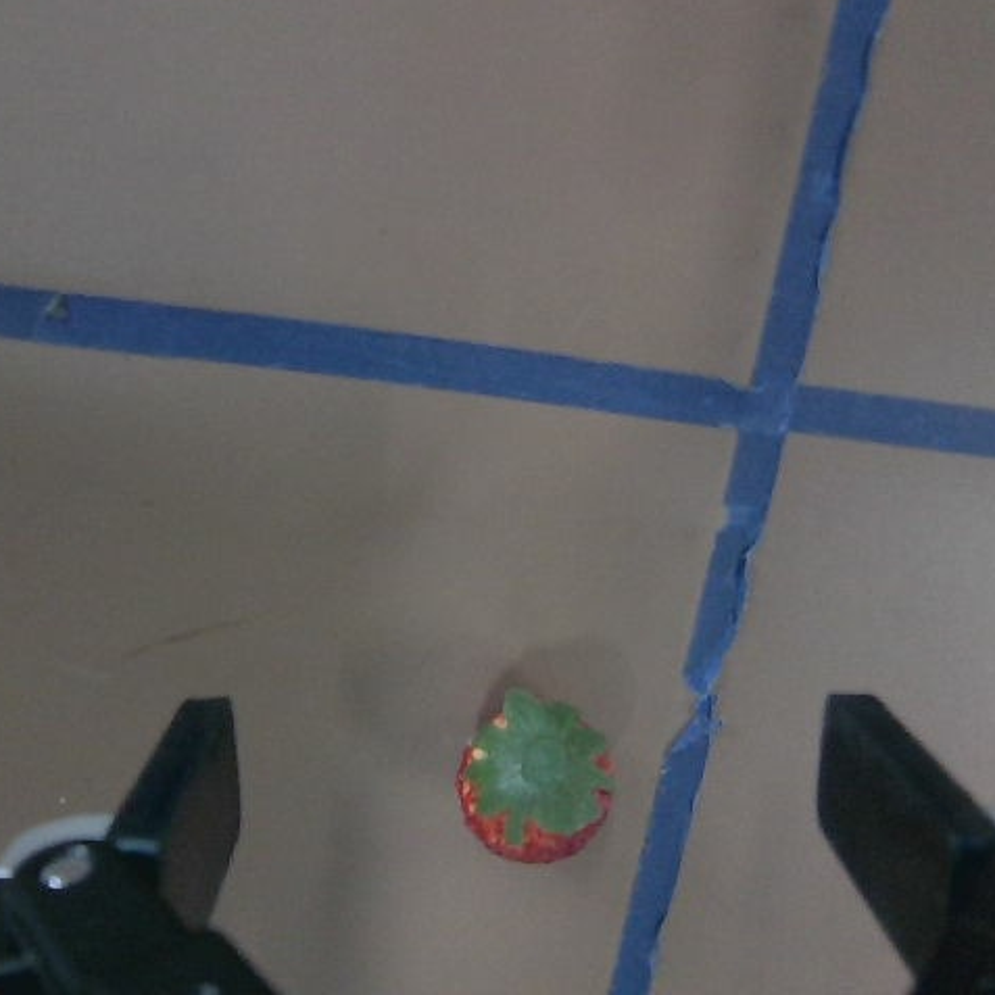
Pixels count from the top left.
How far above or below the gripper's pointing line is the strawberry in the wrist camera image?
2.0 cm down.
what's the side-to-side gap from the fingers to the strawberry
0.3 cm to the right.
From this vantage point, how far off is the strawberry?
~18.3 cm.
